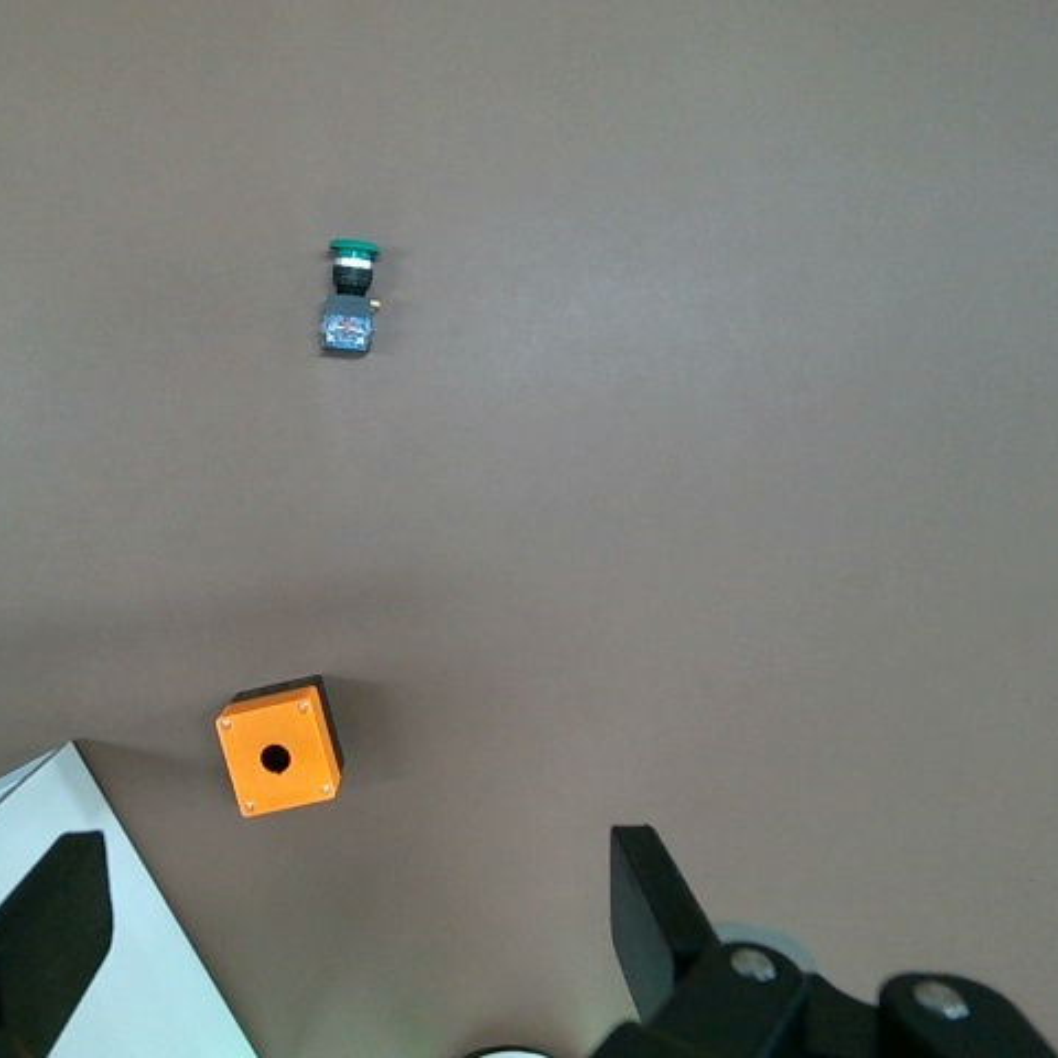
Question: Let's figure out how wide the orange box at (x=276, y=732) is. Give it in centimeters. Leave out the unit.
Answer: 8.1

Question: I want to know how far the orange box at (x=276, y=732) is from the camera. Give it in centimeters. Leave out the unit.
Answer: 61.5

